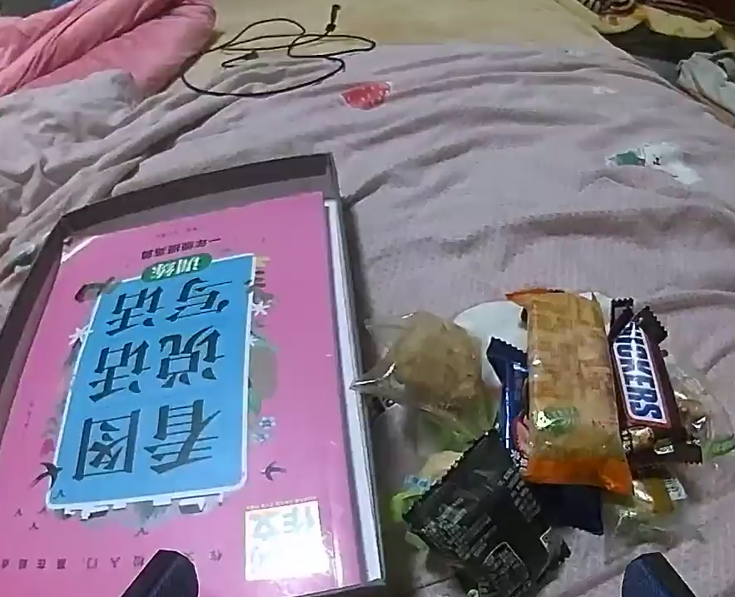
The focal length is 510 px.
What distance separates point (195,388) from the camera? It's roughly 25.7 centimetres from the lens.
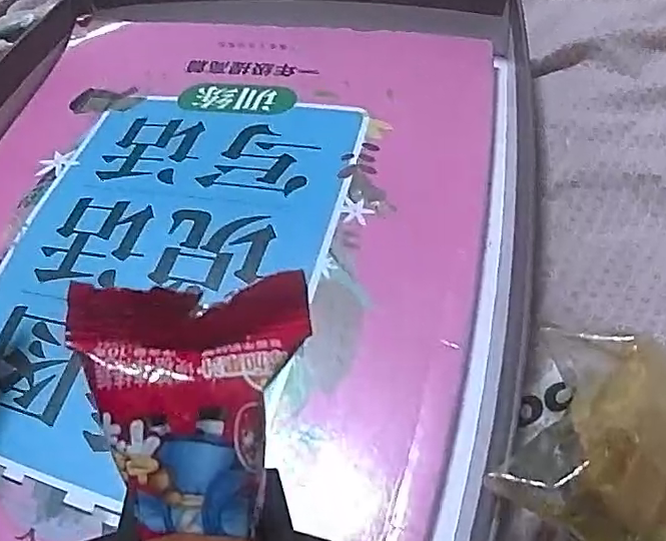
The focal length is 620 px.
What distance separates point (619,343) from the camera? It's roughly 13.6 centimetres from the lens.
